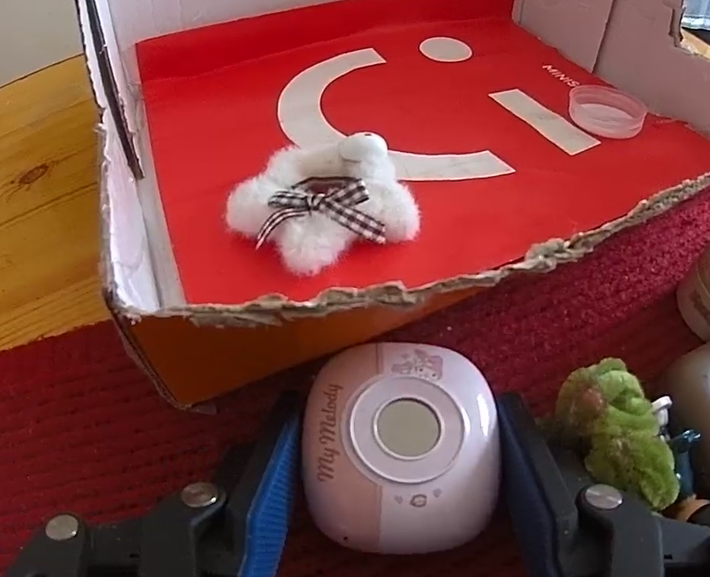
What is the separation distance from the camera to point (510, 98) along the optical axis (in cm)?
23.3

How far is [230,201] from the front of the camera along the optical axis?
155 mm

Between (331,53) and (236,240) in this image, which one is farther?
(331,53)

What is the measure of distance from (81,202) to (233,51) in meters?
0.122

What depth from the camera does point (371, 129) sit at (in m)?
0.208

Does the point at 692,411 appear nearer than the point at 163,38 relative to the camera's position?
Yes

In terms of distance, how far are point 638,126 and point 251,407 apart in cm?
21.2

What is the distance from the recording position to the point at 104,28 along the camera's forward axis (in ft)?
0.557

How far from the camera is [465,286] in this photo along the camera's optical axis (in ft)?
0.329

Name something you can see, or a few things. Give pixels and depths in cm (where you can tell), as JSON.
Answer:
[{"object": "white fluffy bow toy", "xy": [320, 206], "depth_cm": 14.4}, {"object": "clear plastic lid", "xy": [607, 112]}, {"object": "cut-down cardboard box", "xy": [564, 252], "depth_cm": 10.9}]

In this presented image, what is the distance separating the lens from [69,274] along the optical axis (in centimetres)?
16.4

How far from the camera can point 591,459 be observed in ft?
0.297

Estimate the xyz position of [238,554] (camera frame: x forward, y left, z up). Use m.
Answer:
(0.069, 0.020, -0.043)

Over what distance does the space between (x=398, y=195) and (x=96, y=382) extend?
0.111 meters

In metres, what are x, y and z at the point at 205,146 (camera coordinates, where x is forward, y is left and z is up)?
(0.201, 0.067, 0.062)

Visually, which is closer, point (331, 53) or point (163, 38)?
point (163, 38)

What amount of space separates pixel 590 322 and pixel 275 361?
0.327 ft

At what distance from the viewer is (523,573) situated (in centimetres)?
9.8
